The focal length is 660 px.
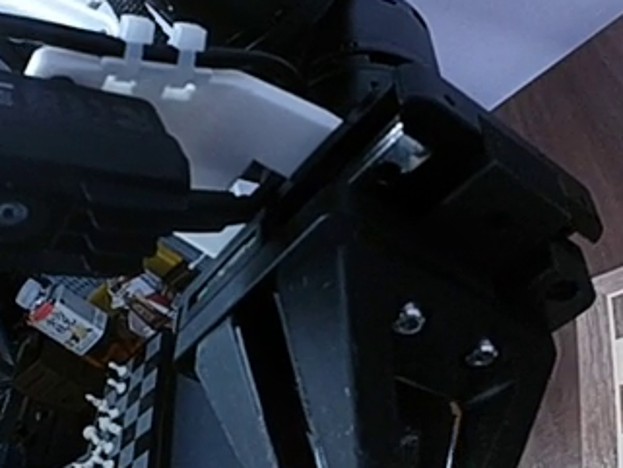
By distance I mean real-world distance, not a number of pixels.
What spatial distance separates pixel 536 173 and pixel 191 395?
2.168 feet

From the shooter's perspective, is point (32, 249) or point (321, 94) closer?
point (32, 249)

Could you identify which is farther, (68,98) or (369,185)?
(369,185)

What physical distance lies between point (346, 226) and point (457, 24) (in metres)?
0.572

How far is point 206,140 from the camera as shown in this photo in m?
0.136

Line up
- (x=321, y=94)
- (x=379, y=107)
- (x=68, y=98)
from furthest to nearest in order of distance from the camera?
(x=321, y=94), (x=379, y=107), (x=68, y=98)

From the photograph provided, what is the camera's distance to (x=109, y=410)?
2.601ft

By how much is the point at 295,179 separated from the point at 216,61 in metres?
0.033

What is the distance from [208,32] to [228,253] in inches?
2.64

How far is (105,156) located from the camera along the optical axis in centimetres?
10.8

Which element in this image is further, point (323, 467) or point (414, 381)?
point (414, 381)

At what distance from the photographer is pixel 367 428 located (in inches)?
4.30

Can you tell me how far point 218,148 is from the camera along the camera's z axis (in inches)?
5.46

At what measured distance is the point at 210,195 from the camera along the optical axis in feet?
0.454

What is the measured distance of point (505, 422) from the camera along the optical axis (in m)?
0.130

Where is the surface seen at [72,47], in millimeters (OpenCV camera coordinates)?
(-44, -34, 113)

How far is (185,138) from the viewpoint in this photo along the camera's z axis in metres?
0.134

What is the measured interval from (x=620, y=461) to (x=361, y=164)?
0.271 meters

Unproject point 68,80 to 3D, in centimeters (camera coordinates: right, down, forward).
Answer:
(-4.4, -2.8, 11.3)

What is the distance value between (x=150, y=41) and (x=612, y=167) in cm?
43.8

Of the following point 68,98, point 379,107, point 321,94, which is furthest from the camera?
point 321,94

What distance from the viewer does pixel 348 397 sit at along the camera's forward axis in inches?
4.37

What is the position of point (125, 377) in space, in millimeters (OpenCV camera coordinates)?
(-243, 188, 825)
